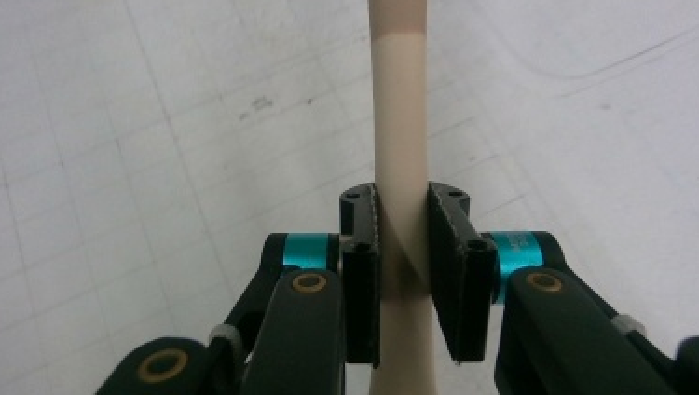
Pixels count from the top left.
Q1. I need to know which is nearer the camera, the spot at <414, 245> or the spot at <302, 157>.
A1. The spot at <414, 245>.

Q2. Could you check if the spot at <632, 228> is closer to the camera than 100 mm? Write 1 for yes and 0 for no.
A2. 0

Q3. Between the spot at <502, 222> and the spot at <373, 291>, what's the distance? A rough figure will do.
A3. 100 mm.

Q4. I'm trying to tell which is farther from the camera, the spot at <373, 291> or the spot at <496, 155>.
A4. The spot at <496, 155>.

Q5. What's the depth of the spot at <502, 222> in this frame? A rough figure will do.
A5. 158 mm.

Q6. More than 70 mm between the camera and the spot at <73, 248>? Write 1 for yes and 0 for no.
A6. 1

